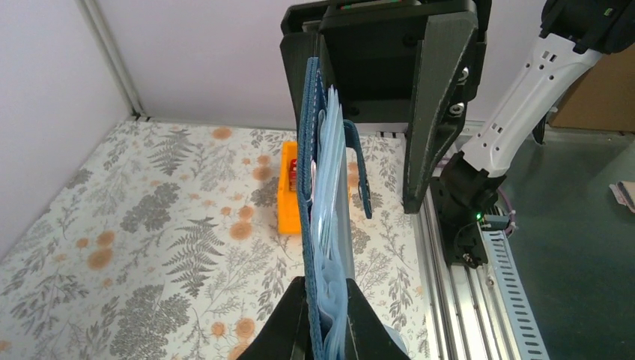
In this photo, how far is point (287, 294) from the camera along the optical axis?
80mm

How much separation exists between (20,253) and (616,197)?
3.678 feet

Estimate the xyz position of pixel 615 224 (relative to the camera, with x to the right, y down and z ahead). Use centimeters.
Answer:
(56.3, 8.6, 60.9)

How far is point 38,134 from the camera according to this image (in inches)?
23.28

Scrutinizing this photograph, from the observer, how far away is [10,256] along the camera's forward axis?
1.792 feet

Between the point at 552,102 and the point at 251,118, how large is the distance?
2.167ft

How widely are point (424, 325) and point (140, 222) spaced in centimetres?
52.4

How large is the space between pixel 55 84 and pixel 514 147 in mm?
812

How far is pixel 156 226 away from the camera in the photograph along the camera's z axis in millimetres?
593

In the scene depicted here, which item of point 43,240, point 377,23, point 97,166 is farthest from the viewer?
point 97,166

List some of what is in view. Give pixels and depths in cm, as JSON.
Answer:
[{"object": "orange bin", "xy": [285, 202], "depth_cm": 55.5}, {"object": "card holder", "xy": [308, 187], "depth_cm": 8.1}]

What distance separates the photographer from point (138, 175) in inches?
26.70

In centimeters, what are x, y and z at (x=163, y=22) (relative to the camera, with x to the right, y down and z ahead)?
(-33.7, -33.9, 69.8)

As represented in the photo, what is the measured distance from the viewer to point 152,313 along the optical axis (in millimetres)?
487

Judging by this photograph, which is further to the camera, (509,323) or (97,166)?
(97,166)

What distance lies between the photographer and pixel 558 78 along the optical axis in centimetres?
39.9

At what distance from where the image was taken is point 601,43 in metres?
0.364

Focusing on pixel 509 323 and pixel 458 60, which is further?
pixel 509 323
